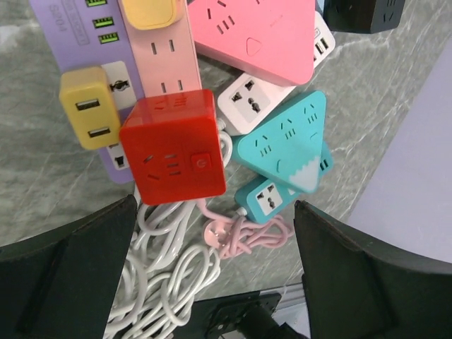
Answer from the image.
Suppose the pink power strip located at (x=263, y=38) and the yellow adapter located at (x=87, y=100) were shifted, keeping their distances from the camera, so it looked straight through both. Which would be in front, the yellow adapter or the pink power strip?

the yellow adapter

If this camera image were flipped horizontally once, which side of the yellow adapter would the pink power strip be on: right or left?

left

With one ping from a sonar on the camera, would it pick up the echo off the yellow adapter before the one off the pink power strip?

yes

With the camera looking straight north, which compass direction, east or west, leads from the yellow adapter toward the pink power strip?

east

